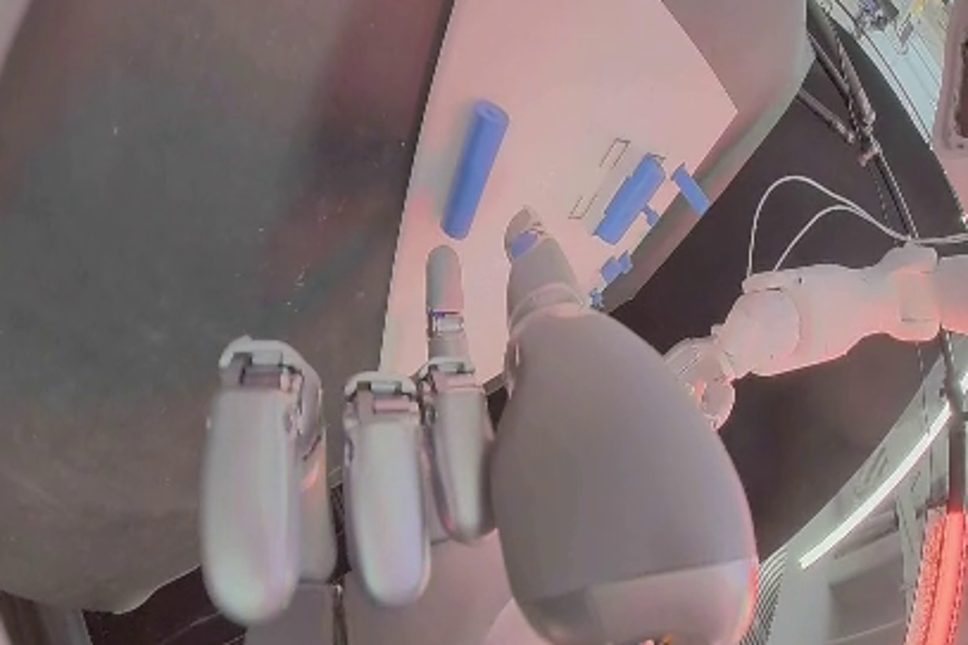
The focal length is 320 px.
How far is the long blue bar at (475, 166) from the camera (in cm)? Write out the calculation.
True size ≈ 5.1 cm
Opposite edges: (456, 239), (493, 103)
Size in pixels = √((493 - 456)² + (239 - 103)²) = 141 px
Distance = focal length · true size / size in pixels = 320 · 5.1 / 141 = 11.6 cm
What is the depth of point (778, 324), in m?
0.338
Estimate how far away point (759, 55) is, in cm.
22.5
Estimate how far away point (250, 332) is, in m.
0.118
